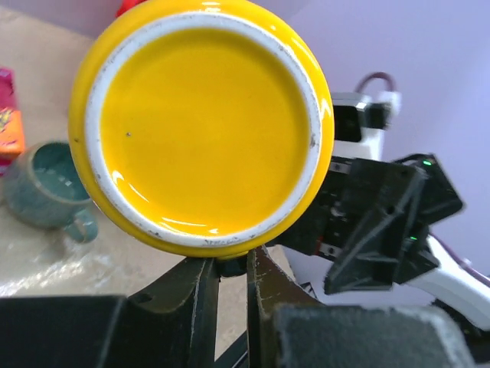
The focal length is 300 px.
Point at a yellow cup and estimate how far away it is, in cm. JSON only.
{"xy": [201, 118], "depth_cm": 9.1}
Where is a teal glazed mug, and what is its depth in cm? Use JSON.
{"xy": [44, 195], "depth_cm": 34.7}
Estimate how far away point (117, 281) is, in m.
0.46
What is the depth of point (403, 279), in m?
0.34
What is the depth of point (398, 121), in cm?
75.3
